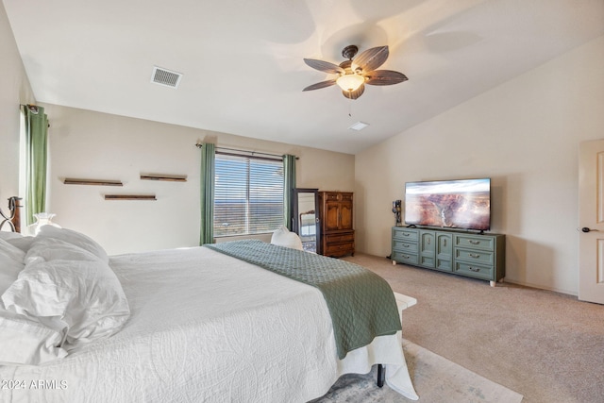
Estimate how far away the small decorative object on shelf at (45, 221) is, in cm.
252.0
